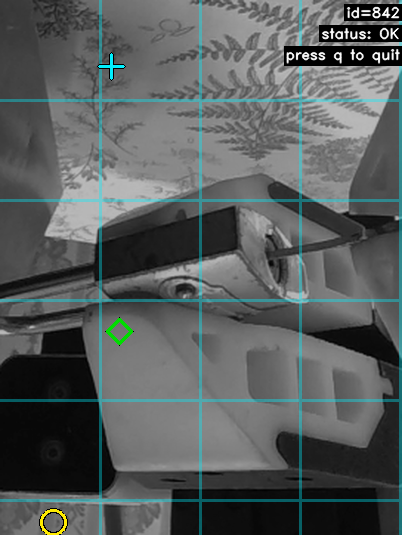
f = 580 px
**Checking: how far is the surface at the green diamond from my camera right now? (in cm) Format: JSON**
{"answer_cm": 9.5}

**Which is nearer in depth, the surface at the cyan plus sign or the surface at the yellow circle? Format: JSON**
{"answer": "surface at the cyan plus sign"}

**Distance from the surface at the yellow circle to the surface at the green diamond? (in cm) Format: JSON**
{"answer_cm": 64.3}

